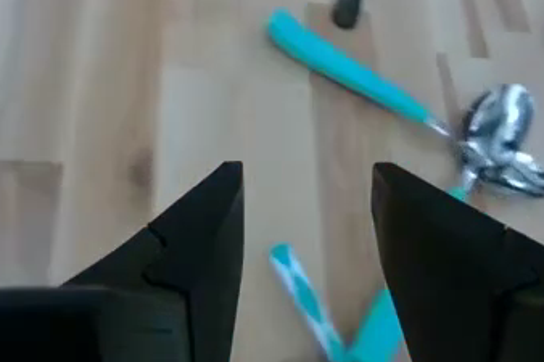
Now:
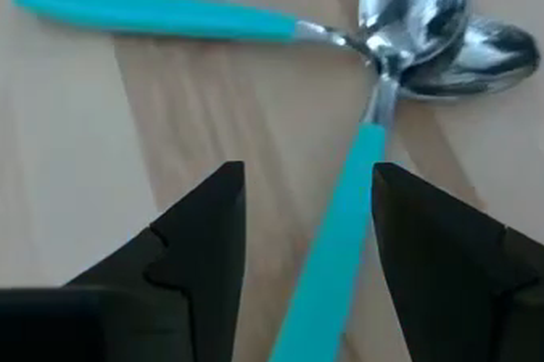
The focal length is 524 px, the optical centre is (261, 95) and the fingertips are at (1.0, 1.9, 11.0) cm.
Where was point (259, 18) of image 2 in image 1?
[406, 101]
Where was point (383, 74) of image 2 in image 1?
[467, 165]
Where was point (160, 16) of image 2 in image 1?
[349, 75]
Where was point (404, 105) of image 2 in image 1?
[476, 187]
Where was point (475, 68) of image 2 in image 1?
[524, 181]
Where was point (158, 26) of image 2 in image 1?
[347, 80]
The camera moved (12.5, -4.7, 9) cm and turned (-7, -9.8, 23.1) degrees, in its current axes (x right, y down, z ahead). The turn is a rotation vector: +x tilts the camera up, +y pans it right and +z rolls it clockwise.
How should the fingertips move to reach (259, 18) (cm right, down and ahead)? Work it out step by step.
In image 1: (406, 101)
Lens distortion: small
With the camera's turn undone = (406, 101) rotated by (7, 9.8, -23.1) degrees = (485, -44)
Shift in x = 485 − 259 = 226 px
Pixels from centre = 485 − 261 = 224 px
Depth = (focal length × move right − pixels from centre × move ahead) ÷ shift = (524 × 12.5 − 224 × 9) ÷ 226 = (6550 − 2016) ÷ 226 = 4534 ÷ 226 = 20.1 cm
Right of the camera = (x − centre x) × depth ÷ focal length = (259 − 261) × 20.1 ÷ 524 = -0.1 cm
Down from the camera = (y − centre y) × depth ÷ focal length = (18 − 95) × 20.1 ÷ 524 = -3.0 cm
From the fingertips = (right, down, depth) − fingertips = (-0.1, -3.0, 20.1) − (1.0, 1.9, 11.0) = (-1.1, -4.9, 9.1) cm
Would the fingertips close on that exact spot? no
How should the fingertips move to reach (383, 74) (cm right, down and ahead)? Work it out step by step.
In image 1: (467, 165)
Lens distortion: small
With the camera's turn undone = (467, 165) rotated by (7, 9.8, -23.1) degrees = (576, -8)
Shift in x = 576 − 383 = 193 px
Pixels from centre = 576 − 261 = 315 px
Depth = (focal length × move right − pixels from centre × move ahead) ÷ shift = (524 × 12.5 − 315 × 9) ÷ 193 = (6550 − 2835) ÷ 193 = 3715 ÷ 193 = 19.2 cm
Right of the camera = (x − centre x) × depth ÷ focal length = (383 − 261) × 19.2 ÷ 524 = 4.5 cm
Down from the camera = (y − centre y) × depth ÷ focal length = (74 − 95) × 19.2 ÷ 524 = -0.8 cm
From the fingertips = (right, down, depth) − fingertips = (4.5, -0.8, 19.2) − (1.0, 1.9, 11.0) = (3.5, -2.7, 8.2) cm
Would the fingertips close on that exact spot? no
